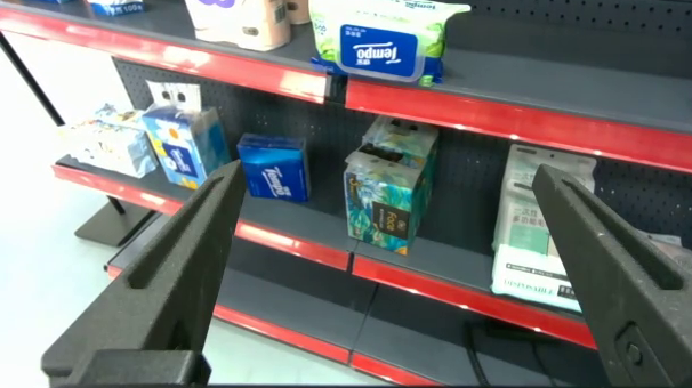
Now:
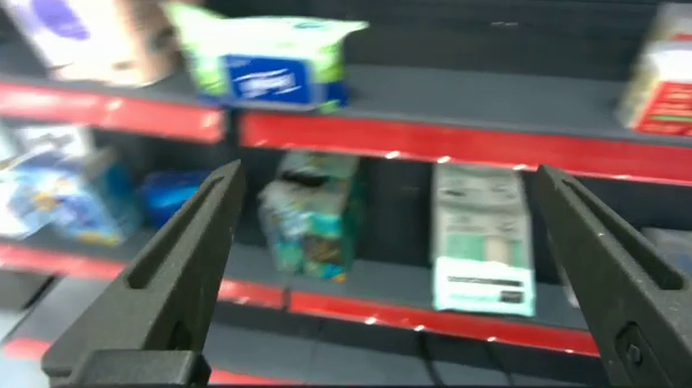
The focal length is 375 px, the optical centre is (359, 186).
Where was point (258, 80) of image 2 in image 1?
[367, 50]
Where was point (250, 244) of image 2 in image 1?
[322, 210]
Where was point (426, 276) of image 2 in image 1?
[488, 260]
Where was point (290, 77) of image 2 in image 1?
[394, 50]
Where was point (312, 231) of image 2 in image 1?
[384, 201]
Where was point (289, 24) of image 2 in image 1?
[401, 2]
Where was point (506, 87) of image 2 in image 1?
[596, 80]
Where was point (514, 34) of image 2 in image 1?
[609, 33]
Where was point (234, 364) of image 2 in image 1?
[294, 320]
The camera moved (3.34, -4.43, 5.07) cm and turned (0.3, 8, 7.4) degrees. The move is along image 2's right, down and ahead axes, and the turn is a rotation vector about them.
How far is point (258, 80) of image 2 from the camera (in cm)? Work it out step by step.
Same point in image 1: (367, 50)
Lens distortion: small
Without the rotation = (367, 50) rotated by (-0.3, -8, -7.4) degrees = (297, 54)
Disparity in x = 297 − 258 = 39 px
Pixels from centre = 297 − 359 = -62 px
Depth = (focal length × move right − pixels from centre × move ahead) / disparity = (375 × 3.34 − (-62) × 5.07) / 39 = (1252.5 − (-314.34)) / 39 = 1566.84 / 39 = 40.2 cm
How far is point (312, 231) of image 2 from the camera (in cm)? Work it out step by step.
Same point in image 1: (384, 201)
Lens distortion: small
Without the rotation = (384, 201) rotated by (-0.3, -8, -7.4) degrees = (334, 203)
Disparity in y = 203 − 231 = -28 px
Pixels from centre = 203 − 186 = 17 px
Depth = (focal length × move down − pixels from centre × move ahead) / disparity = (375 × (-4.43) − 17 × 5.07) / (-28) = (-1661.25 − 86.19) / (-28) = -1747.44 / (-28) = 62.4 cm
